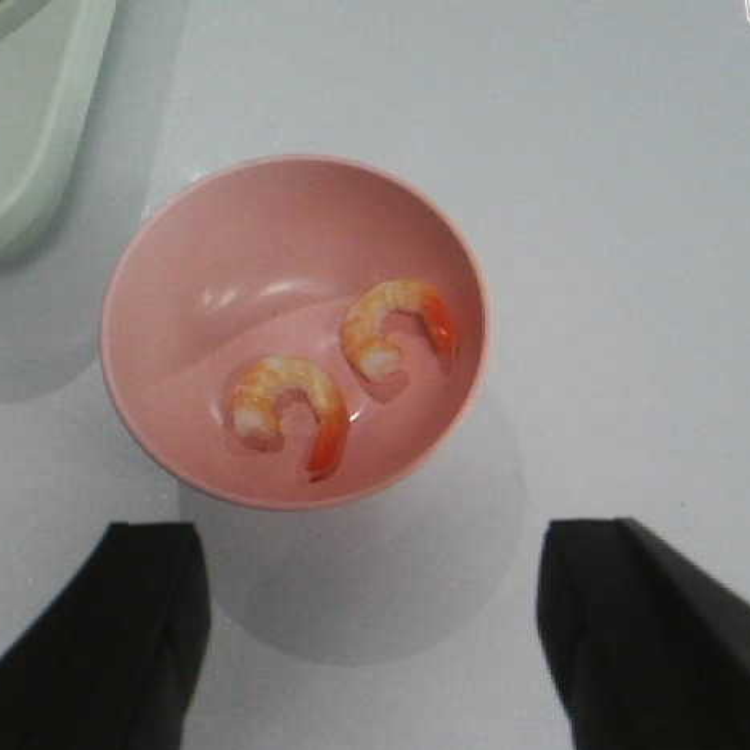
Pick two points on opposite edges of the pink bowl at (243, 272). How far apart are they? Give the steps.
Physical size ≈ 13.4 cm
Edge pixels: (101, 332), (487, 332)
Size in pixels = 487 - 101 = 386 px
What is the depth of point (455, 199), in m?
0.362
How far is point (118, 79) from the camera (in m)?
0.389
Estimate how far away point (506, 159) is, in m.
0.370
